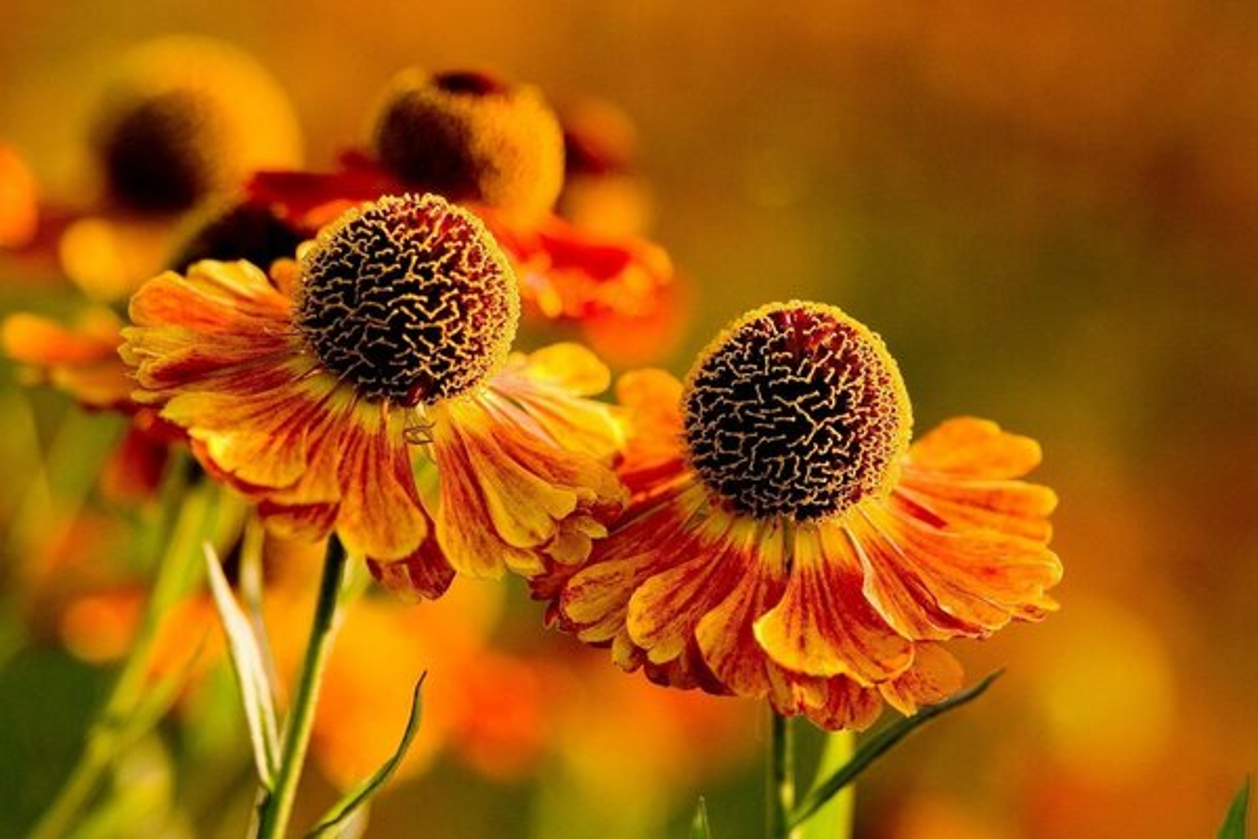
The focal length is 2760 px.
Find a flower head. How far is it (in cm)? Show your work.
Position in the image: (808, 529)
Opposite edges: (539, 579), (1047, 533)
Size in pixels = √((1047 − 539)² + (579 − 533)²) = 510 px
True size ≈ 4.9 cm
Depth = focal length × true size ÷ size in pixels = 2760 × 4.9 ÷ 510 = 26.5 cm
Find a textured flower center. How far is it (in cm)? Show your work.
Position in the image: (795, 414)
Opposite edges: (686, 431), (906, 395)
Size in pixels = √((906 − 686)² + (431 − 395)²) = 223 px
True size ≈ 2.1 cm
Depth = focal length × true size ÷ size in pixels = 2760 × 2.1 ÷ 223 = 26.0 cm
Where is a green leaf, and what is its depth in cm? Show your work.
Position in the image: (248, 672)
Opposite edges: (208, 544), (271, 785)
Size in pixels = √((271 − 208)² + (785 − 544)²) = 249 px
True size ≈ 2.2 cm
Depth = focal length × true size ÷ size in pixels = 2760 × 2.2 ÷ 249 = 24.4 cm
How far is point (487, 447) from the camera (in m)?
0.257
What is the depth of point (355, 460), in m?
0.246
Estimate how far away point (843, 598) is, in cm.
25.3
